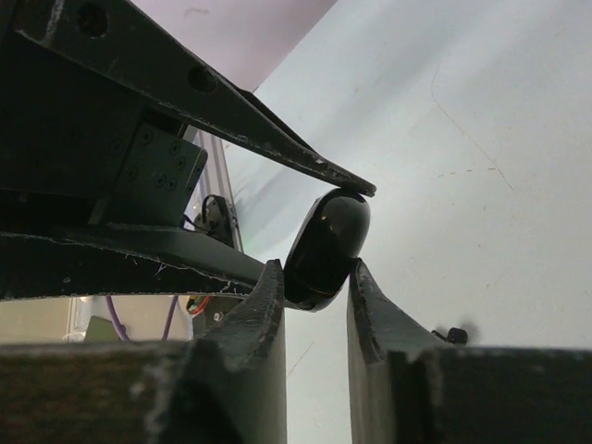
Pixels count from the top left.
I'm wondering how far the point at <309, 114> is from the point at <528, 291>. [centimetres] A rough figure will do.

It's about 35 centimetres.

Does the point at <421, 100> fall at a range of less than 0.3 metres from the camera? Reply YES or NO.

NO.

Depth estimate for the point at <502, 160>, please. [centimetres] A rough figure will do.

It's 32 centimetres away.

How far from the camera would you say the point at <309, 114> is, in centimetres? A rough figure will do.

It's roughly 52 centimetres from the lens.

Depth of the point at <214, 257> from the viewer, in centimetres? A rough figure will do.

Roughly 16 centimetres from the viewpoint.

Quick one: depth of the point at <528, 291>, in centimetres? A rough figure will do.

The point at <528, 291> sits about 28 centimetres away.

